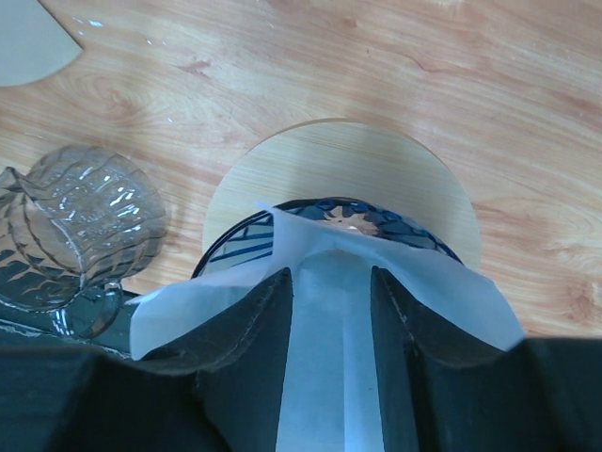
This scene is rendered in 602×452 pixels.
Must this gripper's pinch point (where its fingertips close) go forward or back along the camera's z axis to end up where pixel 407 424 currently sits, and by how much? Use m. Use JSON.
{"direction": "back", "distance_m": 0.079}

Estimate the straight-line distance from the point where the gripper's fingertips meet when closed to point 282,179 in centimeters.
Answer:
4.0

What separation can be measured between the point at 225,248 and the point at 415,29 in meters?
0.212

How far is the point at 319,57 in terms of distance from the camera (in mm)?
278

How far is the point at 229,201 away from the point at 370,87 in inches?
6.38

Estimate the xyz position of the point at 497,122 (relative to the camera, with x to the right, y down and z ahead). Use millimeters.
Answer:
(141, -74, 278)

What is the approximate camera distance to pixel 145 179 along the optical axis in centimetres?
31.3

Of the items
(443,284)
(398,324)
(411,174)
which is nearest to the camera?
(398,324)

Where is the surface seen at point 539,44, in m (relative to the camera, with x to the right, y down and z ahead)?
(0.160, -0.121, 0.256)

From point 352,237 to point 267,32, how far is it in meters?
0.199

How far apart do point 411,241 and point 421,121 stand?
17.2cm

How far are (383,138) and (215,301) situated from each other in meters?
0.084

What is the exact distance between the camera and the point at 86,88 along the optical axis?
0.307 metres

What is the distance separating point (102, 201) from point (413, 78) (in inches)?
9.20

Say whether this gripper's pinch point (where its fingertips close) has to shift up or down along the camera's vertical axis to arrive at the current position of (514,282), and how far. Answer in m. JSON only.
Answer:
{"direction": "down", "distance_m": 0.031}

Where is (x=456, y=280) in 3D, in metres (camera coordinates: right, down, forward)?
(0.052, 0.018, 0.131)

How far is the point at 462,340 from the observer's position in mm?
76

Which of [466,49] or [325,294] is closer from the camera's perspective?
[325,294]

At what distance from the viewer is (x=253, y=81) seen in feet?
0.951

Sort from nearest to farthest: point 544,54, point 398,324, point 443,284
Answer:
point 398,324
point 443,284
point 544,54

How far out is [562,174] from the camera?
0.939 ft

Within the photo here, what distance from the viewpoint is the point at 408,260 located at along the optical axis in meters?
0.133

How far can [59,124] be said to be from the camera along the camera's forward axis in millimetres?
321

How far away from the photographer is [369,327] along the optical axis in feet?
0.480

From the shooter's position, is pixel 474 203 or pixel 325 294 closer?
pixel 325 294

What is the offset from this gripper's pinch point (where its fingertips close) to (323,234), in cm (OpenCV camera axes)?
(0.2, -1.4, -1.2)

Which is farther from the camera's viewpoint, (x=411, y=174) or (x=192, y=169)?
(x=192, y=169)
